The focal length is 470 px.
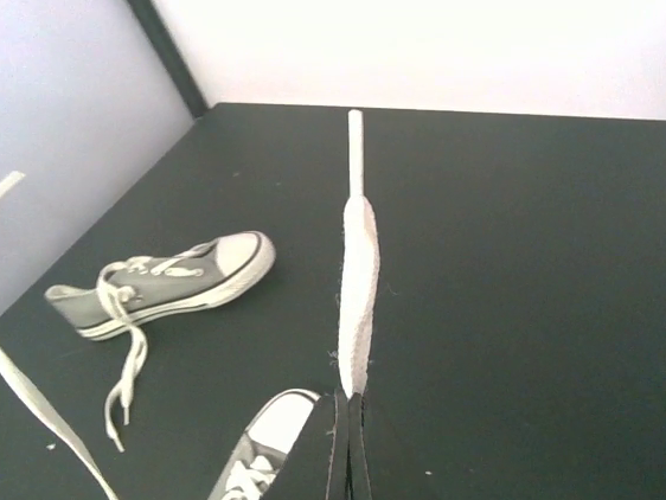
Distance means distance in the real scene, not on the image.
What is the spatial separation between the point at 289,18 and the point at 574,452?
63.8 centimetres

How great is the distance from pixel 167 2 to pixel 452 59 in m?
0.486

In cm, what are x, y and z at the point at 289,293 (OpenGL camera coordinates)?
(-4.7, -4.8, -51.1)

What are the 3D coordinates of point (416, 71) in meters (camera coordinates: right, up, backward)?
(0.114, 0.244, -0.636)

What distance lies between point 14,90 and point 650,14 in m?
0.780

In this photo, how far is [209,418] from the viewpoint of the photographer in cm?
43.5

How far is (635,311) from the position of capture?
1.261 feet

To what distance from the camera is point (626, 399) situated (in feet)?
1.122

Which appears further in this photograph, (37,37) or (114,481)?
(37,37)

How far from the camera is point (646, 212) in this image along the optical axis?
446 mm

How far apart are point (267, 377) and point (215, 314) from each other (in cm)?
11.3

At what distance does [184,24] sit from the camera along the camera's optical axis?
782 millimetres

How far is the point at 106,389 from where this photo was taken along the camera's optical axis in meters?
0.495

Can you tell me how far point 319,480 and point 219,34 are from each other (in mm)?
814

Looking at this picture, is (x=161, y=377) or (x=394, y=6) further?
(x=394, y=6)

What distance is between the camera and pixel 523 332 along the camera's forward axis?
1.316 ft

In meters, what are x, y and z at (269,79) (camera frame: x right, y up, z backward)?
(-0.106, 0.285, -0.780)

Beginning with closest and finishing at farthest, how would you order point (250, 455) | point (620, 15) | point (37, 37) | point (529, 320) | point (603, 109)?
point (250, 455), point (529, 320), point (620, 15), point (603, 109), point (37, 37)

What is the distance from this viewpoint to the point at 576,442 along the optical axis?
1.093 feet

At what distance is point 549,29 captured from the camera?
51.7 cm

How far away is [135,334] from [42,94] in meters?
0.405

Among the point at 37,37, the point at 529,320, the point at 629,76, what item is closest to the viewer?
the point at 529,320

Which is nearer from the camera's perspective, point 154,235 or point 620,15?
point 620,15
